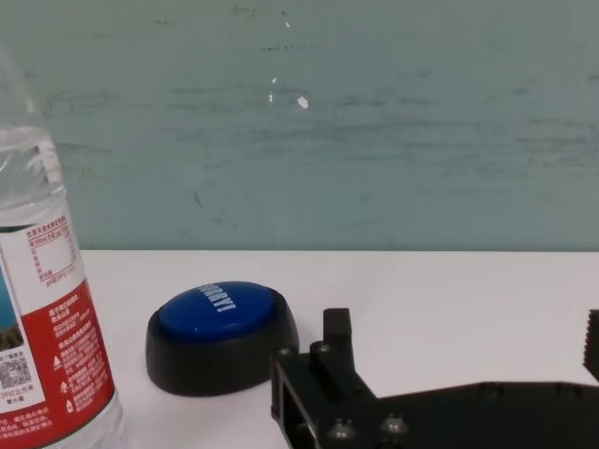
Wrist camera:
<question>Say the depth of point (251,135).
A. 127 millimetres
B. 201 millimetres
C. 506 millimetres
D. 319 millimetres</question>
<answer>C</answer>
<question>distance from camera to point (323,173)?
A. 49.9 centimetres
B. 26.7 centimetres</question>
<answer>A</answer>
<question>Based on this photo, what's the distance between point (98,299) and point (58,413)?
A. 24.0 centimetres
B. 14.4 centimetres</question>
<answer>A</answer>
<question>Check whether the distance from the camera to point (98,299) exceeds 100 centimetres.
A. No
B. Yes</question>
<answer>A</answer>
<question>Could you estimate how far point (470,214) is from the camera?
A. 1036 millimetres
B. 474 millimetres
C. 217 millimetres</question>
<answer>B</answer>
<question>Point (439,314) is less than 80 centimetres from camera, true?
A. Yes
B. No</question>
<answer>A</answer>
